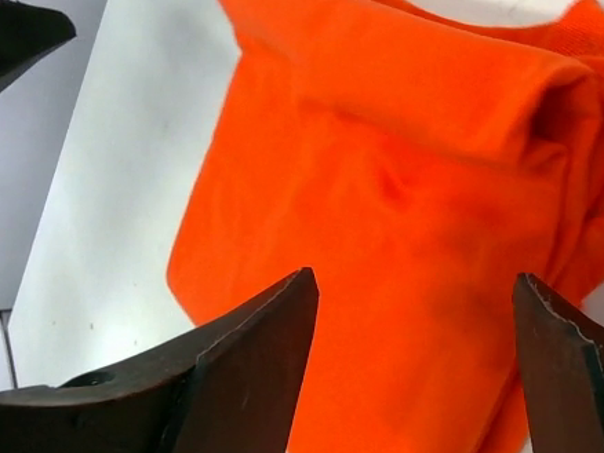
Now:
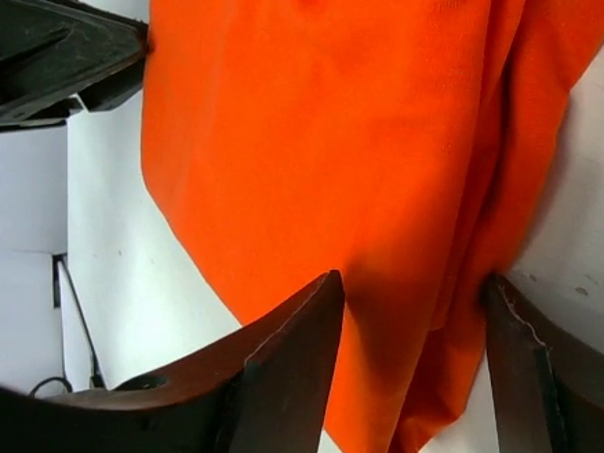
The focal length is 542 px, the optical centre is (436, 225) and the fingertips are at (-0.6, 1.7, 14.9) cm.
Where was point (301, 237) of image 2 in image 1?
[358, 374]
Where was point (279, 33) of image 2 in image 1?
[355, 204]
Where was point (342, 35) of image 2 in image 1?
[420, 229]
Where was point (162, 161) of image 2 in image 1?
[196, 262]
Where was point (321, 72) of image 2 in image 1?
[394, 248]
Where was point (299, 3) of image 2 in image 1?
[381, 190]
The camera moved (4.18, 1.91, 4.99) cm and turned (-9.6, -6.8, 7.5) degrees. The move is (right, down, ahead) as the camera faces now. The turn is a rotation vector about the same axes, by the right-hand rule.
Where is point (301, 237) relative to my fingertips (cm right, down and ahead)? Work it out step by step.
Match in image 1: (358, 374)
Lens distortion: small
Corrected for the turn = (358, 374) rotated by (9.6, 6.8, -7.5) degrees = (438, 283)
Parallax in x = 438 − 301 = 137 px
Pixels from centre = 438 − 436 = 2 px
Depth = (focal length × move right − pixels from centre × move ahead) ÷ parallax = (542 × 4.18 − 2 × 4.99) ÷ 137 = (2265.56 − 9.98) ÷ 137 = 2255.58 ÷ 137 = 16.5 cm
Right of the camera = (x − centre x) × depth ÷ focal length = (301 − 436) × 16.5 ÷ 542 = -4.1 cm
Down from the camera = (y − centre y) × depth ÷ focal length = (237 − 225) × 16.5 ÷ 542 = 0.4 cm
Offset = (right, down, depth) − fingertips = (-4.1, 0.4, 16.5) − (-0.6, 1.7, 14.9) = (-3.5, -1.3, 1.6) cm
Between the fingers? no
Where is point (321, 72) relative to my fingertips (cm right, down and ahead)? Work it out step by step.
Match in image 1: (394, 248)
Lens distortion: small
Corrected for the turn = (394, 248) rotated by (9.6, 6.8, -7.5) degrees = (456, 158)
Parallax in x = 456 − 321 = 135 px
Pixels from centre = 456 − 436 = 20 px
Depth = (focal length × move right − pixels from centre × move ahead) ÷ parallax = (542 × 4.18 − 20 × 4.99) ÷ 135 = (2265.56 − 99.8) ÷ 135 = 2165.76 ÷ 135 = 16.0 cm
Right of the camera = (x − centre x) × depth ÷ focal length = (321 − 436) × 16.0 ÷ 542 = -3.4 cm
Down from the camera = (y − centre y) × depth ÷ focal length = (72 − 225) × 16.0 ÷ 542 = -4.5 cm
Offset = (right, down, depth) − fingertips = (-3.4, -4.5, 16.0) − (-0.6, 1.7, 14.9) = (-2.8, -6.2, 1.1) cm
Between the fingers? no
